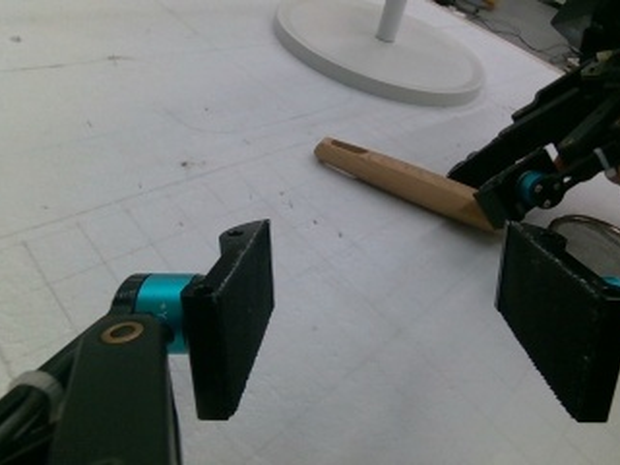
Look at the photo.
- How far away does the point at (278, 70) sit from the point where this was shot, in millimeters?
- Roughly 329 mm.
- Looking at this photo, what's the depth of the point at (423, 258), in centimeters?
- I'd estimate 21 cm.
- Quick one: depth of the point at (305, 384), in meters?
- 0.15 m from the camera.
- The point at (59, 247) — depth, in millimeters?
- Maybe 177 mm.
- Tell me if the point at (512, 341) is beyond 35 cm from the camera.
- no
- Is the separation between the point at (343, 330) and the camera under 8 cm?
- no
